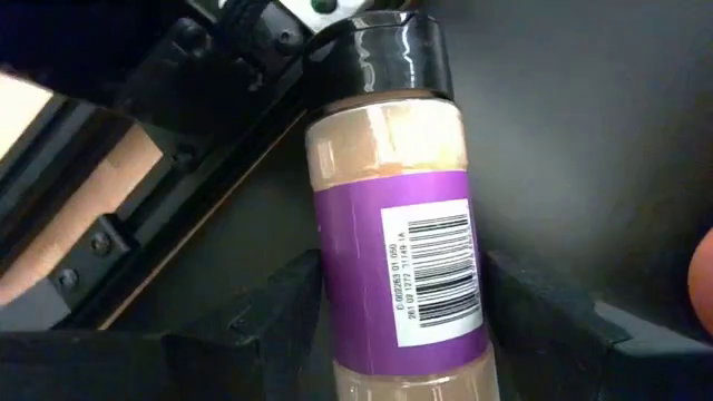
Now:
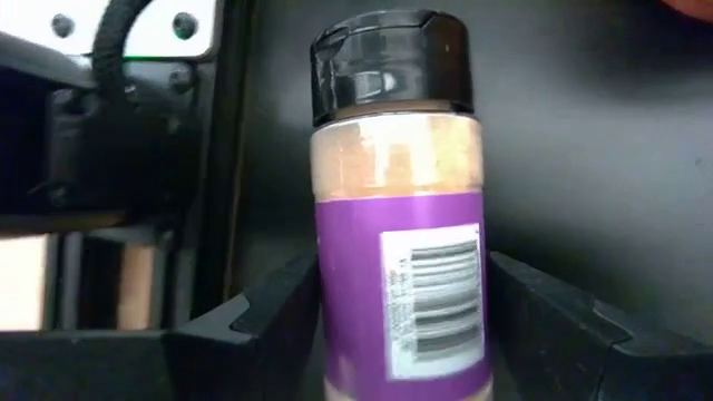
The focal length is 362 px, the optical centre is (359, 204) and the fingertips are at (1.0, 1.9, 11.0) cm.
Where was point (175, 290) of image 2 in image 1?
[161, 200]
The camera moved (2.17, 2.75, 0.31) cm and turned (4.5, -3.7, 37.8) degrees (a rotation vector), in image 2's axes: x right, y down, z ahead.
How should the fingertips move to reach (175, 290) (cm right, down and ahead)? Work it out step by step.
Match in image 1: (161, 200)
Lens distortion: small
Without the rotation = (161, 200) rotated by (-4.5, 3.7, -37.8) degrees = (233, 339)
Shift in x = 233 - 175 = 58 px
Pixels from centre = 233 - 359 = -126 px
Depth = (focal length · move right - pixels from centre · move ahead) / shift = (362 · 2.17 - (-126) · 0.31) / 58 = (785.54 - (-39.06)) / 58 = 824.6 / 58 = 14.2 cm
Right of the camera = (x - centre x) · depth / focal length = (175 - 359) · 14.2 / 362 = -7.2 cm
Down from the camera = (y - centre y) · depth / focal length = (290 - 204) · 14.2 / 362 = 3.4 cm
From the fingertips = (right, down, depth) - fingertips = (-7.2, 3.4, 14.2) - (1.0, 1.9, 11.0) = (-8.2, 1.5, 3.2) cm
Between the fingers? no
